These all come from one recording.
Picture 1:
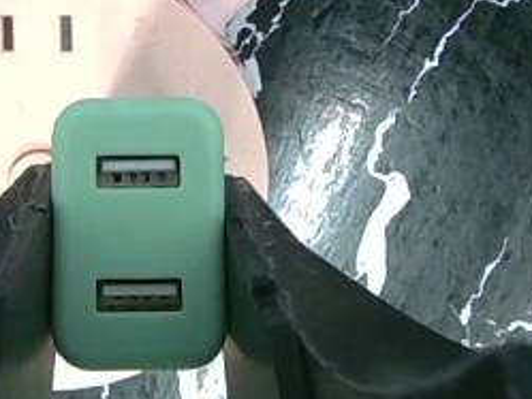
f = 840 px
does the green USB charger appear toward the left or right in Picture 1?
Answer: Left.
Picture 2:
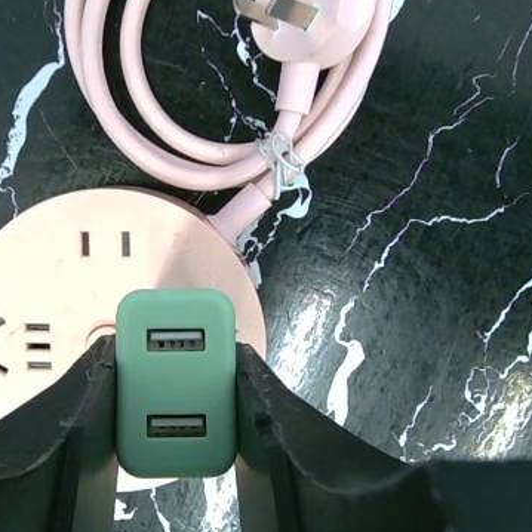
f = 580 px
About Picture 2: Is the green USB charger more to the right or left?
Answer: Left.
